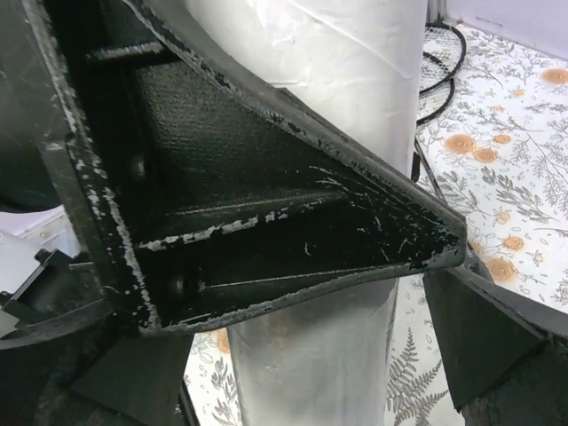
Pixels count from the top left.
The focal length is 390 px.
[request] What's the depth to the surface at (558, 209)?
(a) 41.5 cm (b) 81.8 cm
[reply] a
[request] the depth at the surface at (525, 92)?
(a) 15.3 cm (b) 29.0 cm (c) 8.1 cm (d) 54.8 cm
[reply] d
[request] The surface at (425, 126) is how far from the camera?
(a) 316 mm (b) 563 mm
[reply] b
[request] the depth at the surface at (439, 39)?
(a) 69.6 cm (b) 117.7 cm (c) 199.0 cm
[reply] a
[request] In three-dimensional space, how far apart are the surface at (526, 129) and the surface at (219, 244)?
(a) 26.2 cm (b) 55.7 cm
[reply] b
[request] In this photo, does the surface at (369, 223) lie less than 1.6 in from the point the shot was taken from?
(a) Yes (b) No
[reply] b
